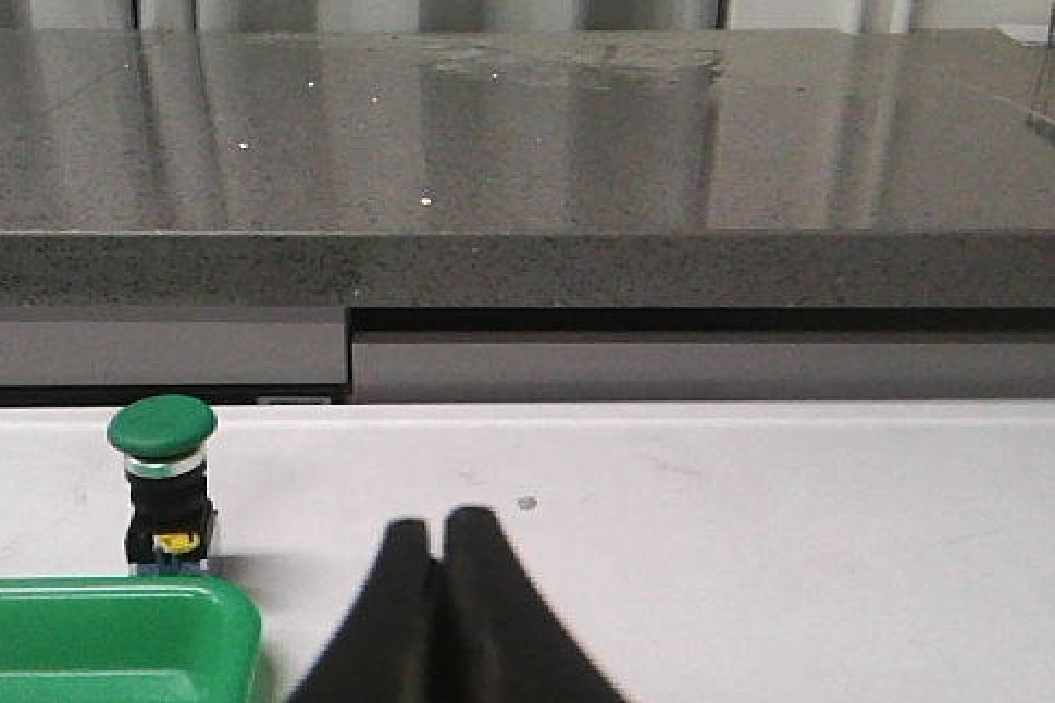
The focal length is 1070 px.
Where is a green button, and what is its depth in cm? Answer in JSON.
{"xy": [164, 425], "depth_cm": 39.4}
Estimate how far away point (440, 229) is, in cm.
52.8
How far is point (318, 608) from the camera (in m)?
0.42
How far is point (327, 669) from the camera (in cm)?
8.2
